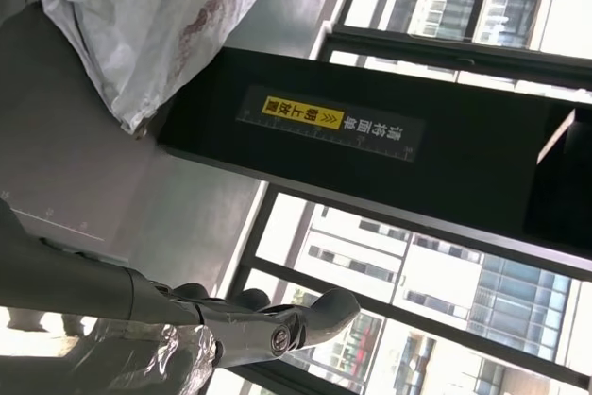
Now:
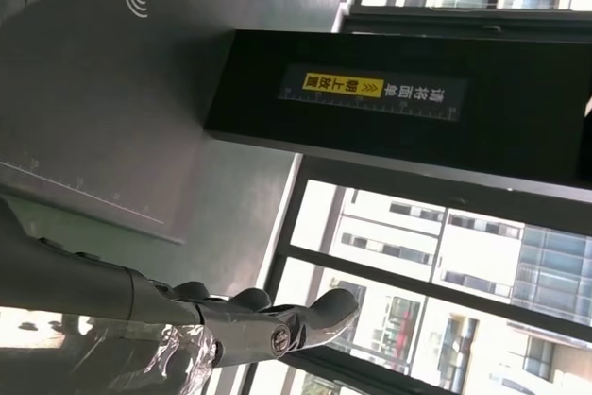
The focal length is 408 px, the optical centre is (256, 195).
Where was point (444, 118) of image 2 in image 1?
[400, 158]
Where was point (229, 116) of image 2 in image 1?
[185, 133]
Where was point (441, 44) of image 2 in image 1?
[403, 82]
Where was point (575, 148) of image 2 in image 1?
[524, 201]
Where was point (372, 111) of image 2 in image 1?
[329, 143]
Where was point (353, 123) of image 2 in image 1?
[309, 153]
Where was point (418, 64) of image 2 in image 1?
[379, 99]
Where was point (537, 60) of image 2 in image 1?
[494, 108]
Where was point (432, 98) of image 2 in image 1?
[390, 136]
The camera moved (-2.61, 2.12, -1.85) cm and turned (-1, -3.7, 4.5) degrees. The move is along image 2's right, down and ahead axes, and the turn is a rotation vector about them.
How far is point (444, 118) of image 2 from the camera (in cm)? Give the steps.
Match in image 1: (400, 158)
Lens distortion: small
With the camera's turn undone = (400, 158) rotated by (1, 3.7, -4.5) degrees = (427, 137)
Shift in y = 137 - 118 = 19 px
Pixels from centre = 137 - 195 = -58 px
Depth = (focal length * move down - pixels from centre * move ahead) / shift = (408 * 2.12 - (-58) * (-1.85)) / 19 = (864.96 - 107.3) / 19 = 757.66 / 19 = 39.9 cm
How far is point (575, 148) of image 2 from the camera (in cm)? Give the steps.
Match in image 1: (524, 201)
Lens distortion: small
With the camera's turn undone = (524, 201) rotated by (1, 3.7, -4.5) degrees = (563, 171)
Shift in y = 171 - 148 = 23 px
Pixels from centre = 171 - 195 = -24 px
Depth = (focal length * move down - pixels from centre * move ahead) / shift = (408 * 2.12 - (-24) * (-1.85)) / 23 = (864.96 - 44.4) / 23 = 820.56 / 23 = 35.7 cm
